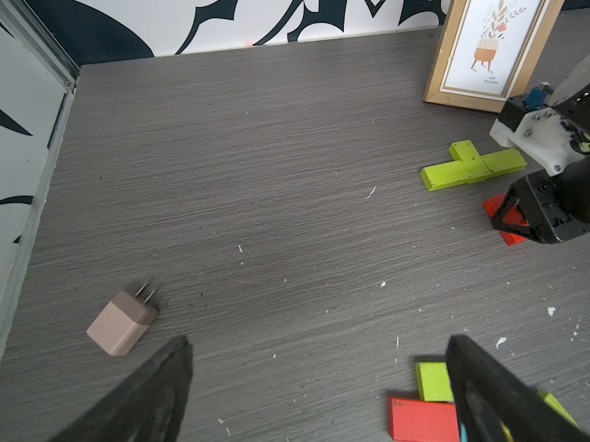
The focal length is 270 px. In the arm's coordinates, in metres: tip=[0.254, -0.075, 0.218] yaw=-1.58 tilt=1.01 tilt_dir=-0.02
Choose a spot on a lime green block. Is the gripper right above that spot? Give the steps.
Lime green block: pixel (432, 378)
Where the gripper would land: (309, 367)
Error right in the image ≈ 0.119 m
Error up in the image ≈ -0.010 m
Image right, in the arm's axes = (cos(yaw), sin(yaw)) = (cos(-1.58), sin(-1.58)) = (-0.009, -1.000)
Image up, in the arm's axes = (-sin(yaw), cos(yaw)) = (1.000, -0.009)
Move = error right * image right + error up * image up = 0.119 * (-0.009, -1.000) + (-0.010) * (1.000, -0.009) = (-0.011, -0.119) m
Goal = tip + move = (0.254, -0.075) + (-0.011, -0.119) = (0.243, -0.194) m
Length of the move = sqrt((-0.011)^2 + (-0.119)^2) = 0.120 m
Lined up (within 0.02 m)? 0.120 >= 0.02, so no
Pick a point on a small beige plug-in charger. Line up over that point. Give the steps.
Small beige plug-in charger: pixel (126, 316)
Where the gripper would land: (309, 367)
Error right in the image ≈ -0.185 m
Error up in the image ≈ 0.041 m
Image right, in the arm's axes = (cos(yaw), sin(yaw)) = (cos(-1.58), sin(-1.58)) = (-0.009, -1.000)
Image up, in the arm's axes = (-sin(yaw), cos(yaw)) = (1.000, -0.009)
Move = error right * image right + error up * image up = -0.185 * (-0.009, -1.000) + 0.041 * (1.000, -0.009) = (0.043, 0.185) m
Goal = tip + move = (0.254, -0.075) + (0.043, 0.185) = (0.297, 0.110) m
Length of the move = sqrt(0.043^2 + 0.185^2) = 0.190 m
Lined up already (within 0.02 m)? 0.190 >= 0.02, so no
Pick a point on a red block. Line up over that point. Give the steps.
Red block: pixel (422, 422)
Where the gripper would land: (309, 367)
Error right in the image ≈ 0.103 m
Error up in the image ≈ -0.041 m
Image right, in the arm's axes = (cos(yaw), sin(yaw)) = (cos(-1.58), sin(-1.58)) = (-0.009, -1.000)
Image up, in the arm's axes = (-sin(yaw), cos(yaw)) = (1.000, -0.009)
Move = error right * image right + error up * image up = 0.103 * (-0.009, -1.000) + (-0.041) * (1.000, -0.009) = (-0.042, -0.103) m
Goal = tip + move = (0.254, -0.075) + (-0.042, -0.103) = (0.212, -0.178) m
Length of the move = sqrt((-0.042)^2 + (-0.103)^2) = 0.111 m
Lined up already (within 0.02 m)? 0.111 >= 0.02, so no
